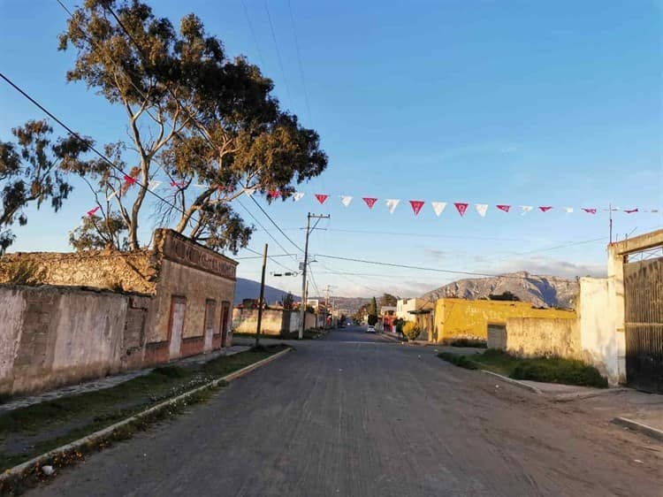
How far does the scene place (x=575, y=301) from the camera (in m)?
17.4

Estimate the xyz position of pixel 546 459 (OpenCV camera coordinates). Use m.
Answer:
(3.03, 2.97, 6.93)

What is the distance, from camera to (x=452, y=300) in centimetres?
4884

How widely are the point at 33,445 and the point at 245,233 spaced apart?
2654cm

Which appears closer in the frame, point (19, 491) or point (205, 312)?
point (19, 491)

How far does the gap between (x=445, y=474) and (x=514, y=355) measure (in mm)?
20278

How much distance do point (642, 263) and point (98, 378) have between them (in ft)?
51.4

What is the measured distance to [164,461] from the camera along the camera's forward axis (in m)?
6.12

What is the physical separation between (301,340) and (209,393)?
33.7 metres

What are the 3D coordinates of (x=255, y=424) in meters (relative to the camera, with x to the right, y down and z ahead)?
(-1.30, 3.02, 8.45)

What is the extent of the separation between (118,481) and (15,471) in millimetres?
1032

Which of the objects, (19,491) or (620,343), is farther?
(620,343)

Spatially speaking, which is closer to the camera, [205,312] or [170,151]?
[205,312]

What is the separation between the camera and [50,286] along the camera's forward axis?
11.4 metres

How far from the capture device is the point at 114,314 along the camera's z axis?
1445 cm

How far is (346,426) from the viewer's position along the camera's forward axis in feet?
28.0

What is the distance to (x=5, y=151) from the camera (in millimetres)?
28641

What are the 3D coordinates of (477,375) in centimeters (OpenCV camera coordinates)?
(585, 507, 1964)

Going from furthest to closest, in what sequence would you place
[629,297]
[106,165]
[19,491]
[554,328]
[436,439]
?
1. [106,165]
2. [554,328]
3. [629,297]
4. [436,439]
5. [19,491]

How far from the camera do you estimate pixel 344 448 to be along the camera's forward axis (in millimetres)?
7008

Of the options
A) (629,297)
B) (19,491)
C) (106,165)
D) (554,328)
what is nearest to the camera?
(19,491)

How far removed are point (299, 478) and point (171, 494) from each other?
1390 millimetres

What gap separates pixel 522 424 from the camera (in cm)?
964
